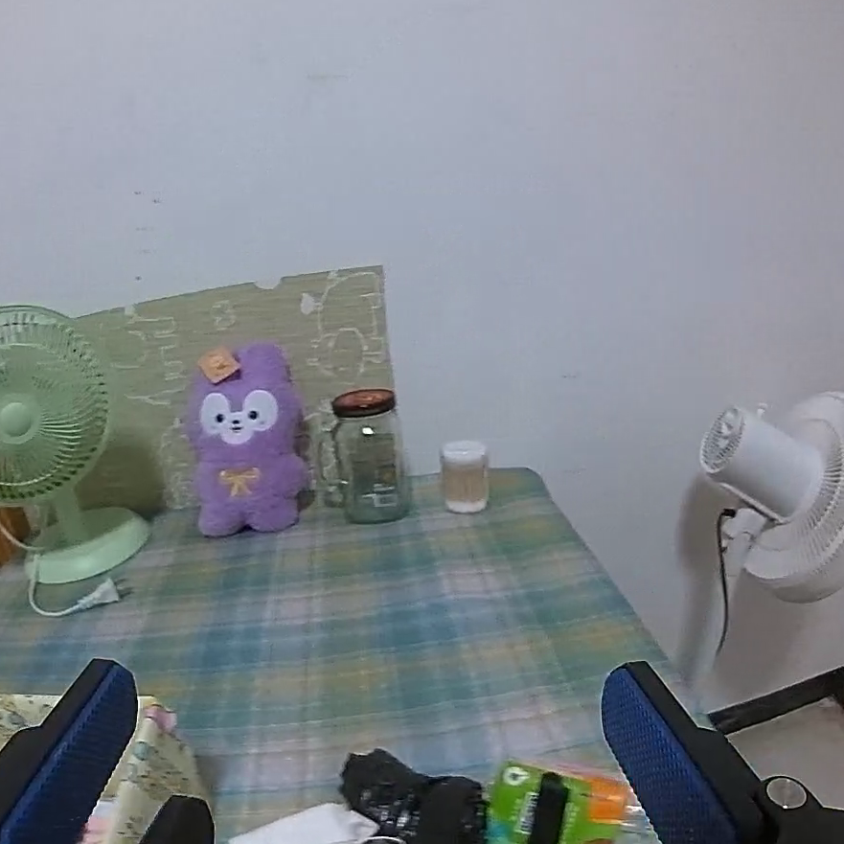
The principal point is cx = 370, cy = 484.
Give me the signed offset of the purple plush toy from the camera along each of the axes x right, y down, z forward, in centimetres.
-14.3, -8.9, 65.6
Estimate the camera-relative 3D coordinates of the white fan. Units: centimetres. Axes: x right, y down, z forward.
55.5, -2.9, 58.8
